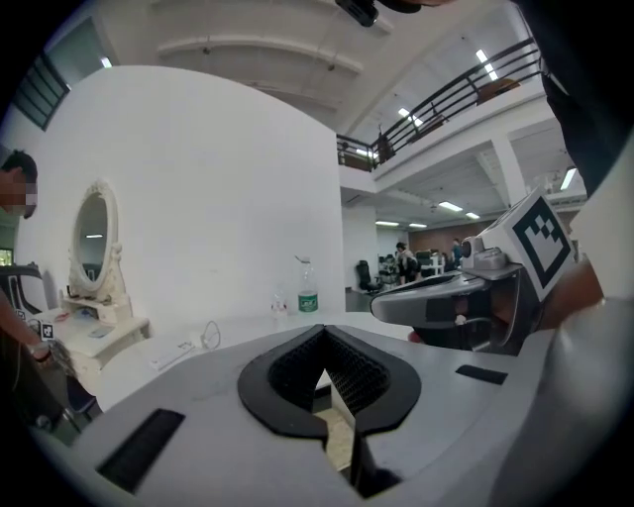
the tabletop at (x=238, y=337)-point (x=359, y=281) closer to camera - the tabletop at (x=238, y=337)
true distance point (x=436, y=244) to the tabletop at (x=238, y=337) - 7.06 m
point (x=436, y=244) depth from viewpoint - 5.31 m
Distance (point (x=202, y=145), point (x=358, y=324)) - 1.30 m
